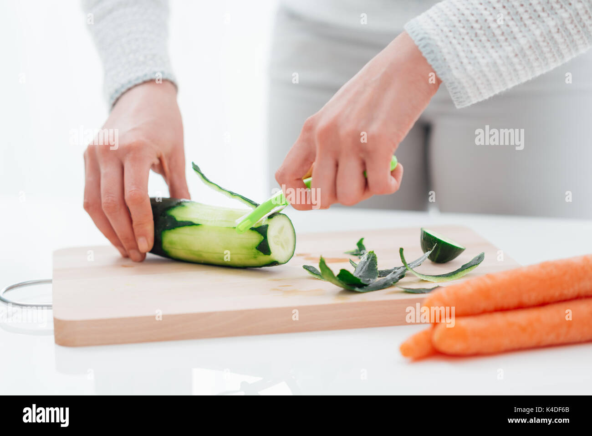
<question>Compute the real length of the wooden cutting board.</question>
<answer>About 37.7 cm</answer>
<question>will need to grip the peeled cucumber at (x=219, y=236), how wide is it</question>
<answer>About 5.3 cm</answer>
